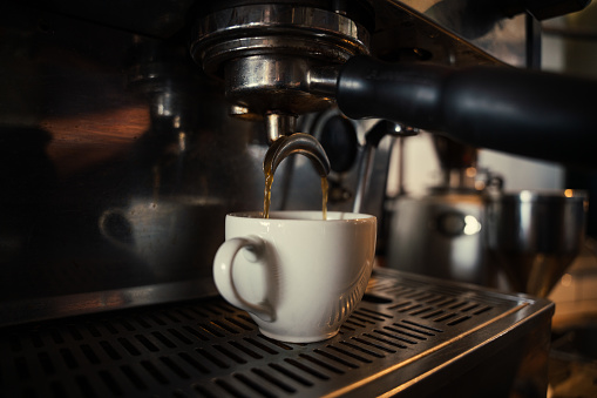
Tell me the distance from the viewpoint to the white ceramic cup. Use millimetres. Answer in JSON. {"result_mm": 330}
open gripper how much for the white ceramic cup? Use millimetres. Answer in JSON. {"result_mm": 89}
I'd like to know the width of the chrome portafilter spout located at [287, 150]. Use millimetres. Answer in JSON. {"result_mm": 40}
